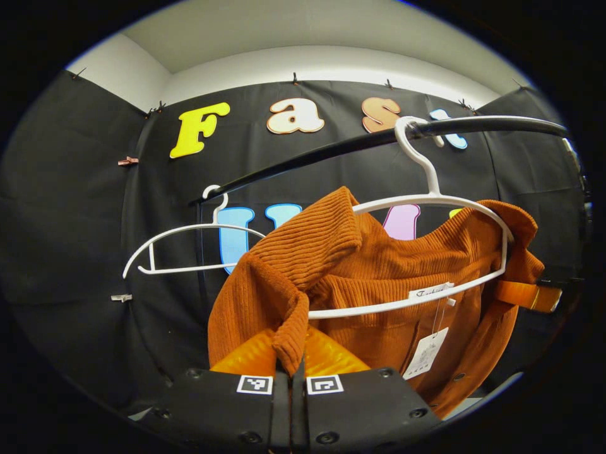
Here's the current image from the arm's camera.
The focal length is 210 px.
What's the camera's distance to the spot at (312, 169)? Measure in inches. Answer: Roughly 28.2 in from the viewpoint.
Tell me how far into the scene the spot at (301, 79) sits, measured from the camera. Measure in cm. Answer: Somewhere near 80.3 cm.
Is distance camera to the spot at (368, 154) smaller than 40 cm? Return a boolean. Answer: false
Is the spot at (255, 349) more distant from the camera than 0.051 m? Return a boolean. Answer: true
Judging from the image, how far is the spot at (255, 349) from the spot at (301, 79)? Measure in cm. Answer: Roughly 120.6 cm in a straight line.
